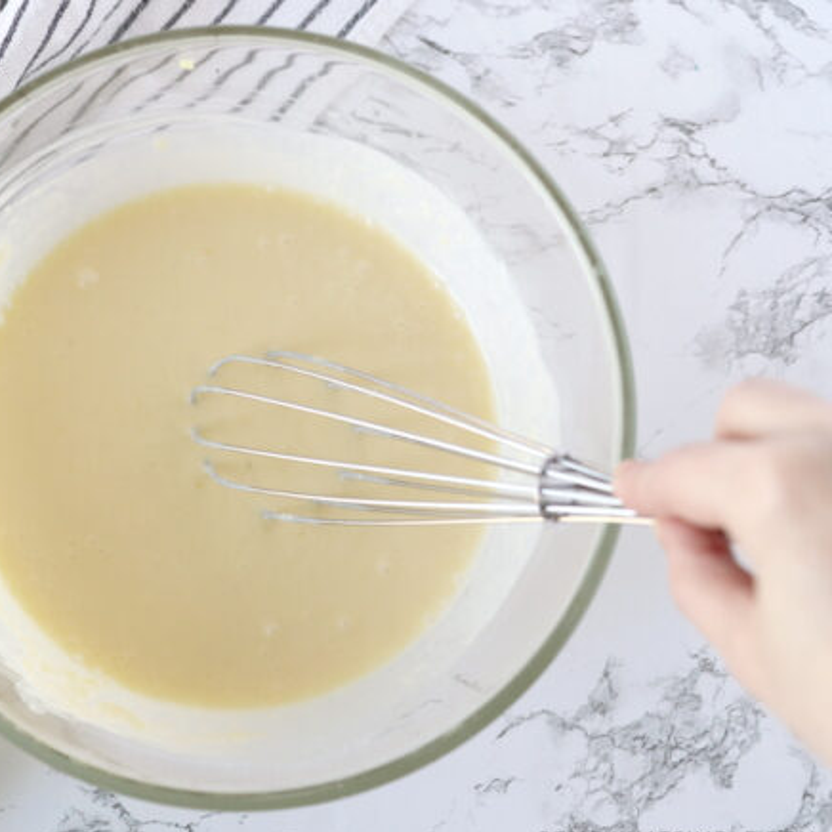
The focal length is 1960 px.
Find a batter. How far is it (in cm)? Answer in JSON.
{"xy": [140, 464], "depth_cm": 64.5}
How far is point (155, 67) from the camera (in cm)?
63.3
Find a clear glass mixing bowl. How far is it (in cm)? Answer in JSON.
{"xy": [294, 104], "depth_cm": 65.0}
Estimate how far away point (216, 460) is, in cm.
64.5
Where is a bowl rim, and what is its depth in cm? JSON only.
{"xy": [182, 792], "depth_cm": 57.5}
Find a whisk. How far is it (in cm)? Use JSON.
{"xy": [455, 497], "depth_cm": 63.0}
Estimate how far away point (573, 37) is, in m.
0.68
